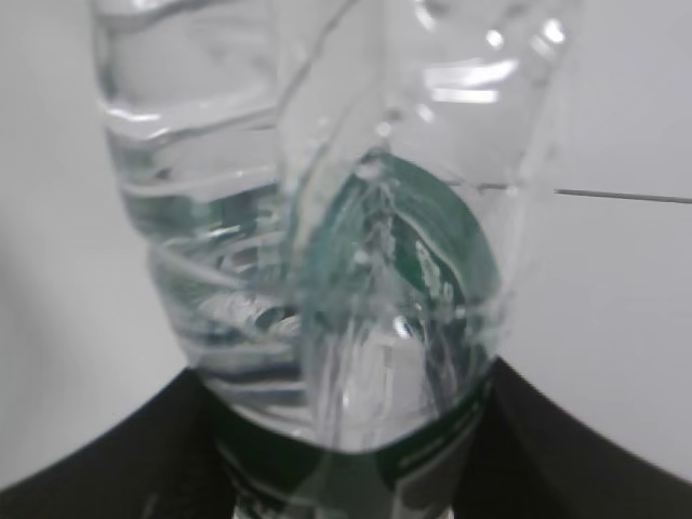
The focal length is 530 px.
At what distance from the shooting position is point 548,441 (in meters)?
0.072

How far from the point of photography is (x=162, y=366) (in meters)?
0.308

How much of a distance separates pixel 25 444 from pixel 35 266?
6.8 centimetres

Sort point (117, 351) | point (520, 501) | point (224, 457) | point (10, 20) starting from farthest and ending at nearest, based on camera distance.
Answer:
point (117, 351) → point (10, 20) → point (224, 457) → point (520, 501)

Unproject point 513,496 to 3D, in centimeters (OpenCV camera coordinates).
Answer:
(2.0, 3.1, 6.4)

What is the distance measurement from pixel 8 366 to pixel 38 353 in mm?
15

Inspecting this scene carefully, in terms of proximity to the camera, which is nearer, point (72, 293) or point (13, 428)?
point (13, 428)

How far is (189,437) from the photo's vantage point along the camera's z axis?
7.5 centimetres

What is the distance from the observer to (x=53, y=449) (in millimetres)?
219

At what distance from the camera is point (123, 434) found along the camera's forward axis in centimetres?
7.4

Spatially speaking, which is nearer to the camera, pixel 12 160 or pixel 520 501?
pixel 520 501

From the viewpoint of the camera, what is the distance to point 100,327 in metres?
0.246

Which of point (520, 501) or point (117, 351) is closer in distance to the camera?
point (520, 501)

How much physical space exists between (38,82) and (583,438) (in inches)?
8.41

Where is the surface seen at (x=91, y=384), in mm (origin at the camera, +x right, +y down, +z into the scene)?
(-117, 66, 243)

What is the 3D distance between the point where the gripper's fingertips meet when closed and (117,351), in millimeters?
182

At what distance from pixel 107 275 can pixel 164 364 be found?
0.082m

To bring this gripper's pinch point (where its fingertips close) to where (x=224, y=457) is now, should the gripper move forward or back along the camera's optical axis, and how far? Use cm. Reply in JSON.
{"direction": "back", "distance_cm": 3.6}

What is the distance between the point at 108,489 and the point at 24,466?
0.180 meters

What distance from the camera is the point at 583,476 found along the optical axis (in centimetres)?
6.4

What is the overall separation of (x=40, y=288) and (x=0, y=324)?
2.2 centimetres

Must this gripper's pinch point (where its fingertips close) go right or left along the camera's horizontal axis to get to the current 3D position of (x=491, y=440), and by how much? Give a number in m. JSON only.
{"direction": "right", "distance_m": 0.021}

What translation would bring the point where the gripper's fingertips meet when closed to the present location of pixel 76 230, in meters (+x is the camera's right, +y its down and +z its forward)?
(-0.114, -0.029, 0.106)

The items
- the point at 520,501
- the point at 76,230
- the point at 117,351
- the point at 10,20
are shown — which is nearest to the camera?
the point at 520,501

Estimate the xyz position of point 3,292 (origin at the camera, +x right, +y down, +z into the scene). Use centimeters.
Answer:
(-12.2, 1.9, 18.9)

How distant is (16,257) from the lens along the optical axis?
19.5cm

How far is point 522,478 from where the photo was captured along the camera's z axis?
2.56 inches
